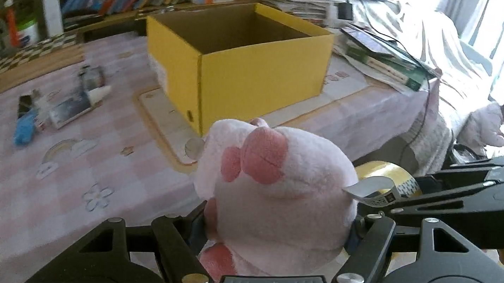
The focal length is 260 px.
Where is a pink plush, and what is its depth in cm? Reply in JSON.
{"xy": [279, 213], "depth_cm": 9.8}
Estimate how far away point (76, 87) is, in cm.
39.5
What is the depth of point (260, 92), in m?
0.358
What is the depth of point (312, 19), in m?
0.794
